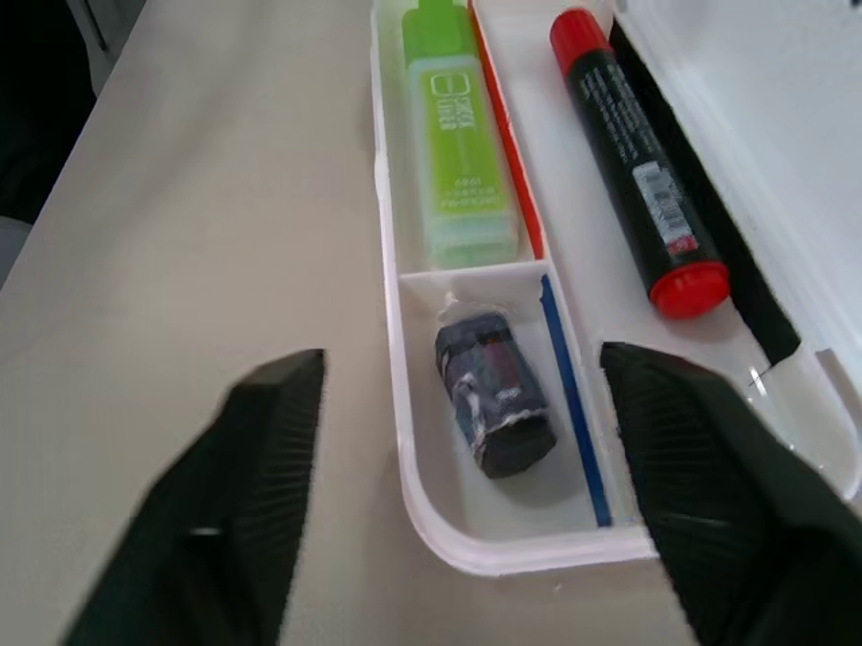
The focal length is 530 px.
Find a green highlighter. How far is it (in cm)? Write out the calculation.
Position in the image: (465, 182)
Edge pixels: (414, 137), (496, 126)
Apparent span = sqrt((496 - 414)**2 + (137 - 126)**2) = 83 px
Physical span ~ 2.5 cm
Depth = focal length * physical span / apparent span = 530 * 2.5 / 83 = 16.0 cm
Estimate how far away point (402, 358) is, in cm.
12.7
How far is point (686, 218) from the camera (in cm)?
13.1
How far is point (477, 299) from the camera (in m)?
0.14
